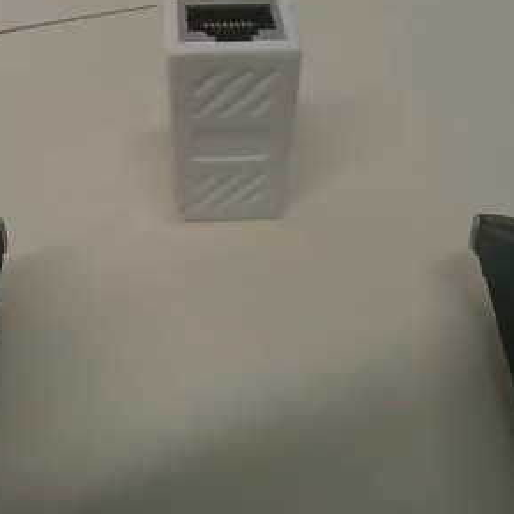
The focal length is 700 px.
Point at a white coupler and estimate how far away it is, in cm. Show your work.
Location: (232, 110)
Edge pixels: (170, 110), (295, 103)
Size in pixels = sqrt((295 - 170)**2 + (110 - 103)**2) = 125 px
Physical size ~ 1.9 cm
Depth = focal length * physical size / size in pixels = 700 * 1.9 / 125 = 10.6 cm
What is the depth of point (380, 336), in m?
0.104
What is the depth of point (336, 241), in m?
0.117
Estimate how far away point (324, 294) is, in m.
0.110
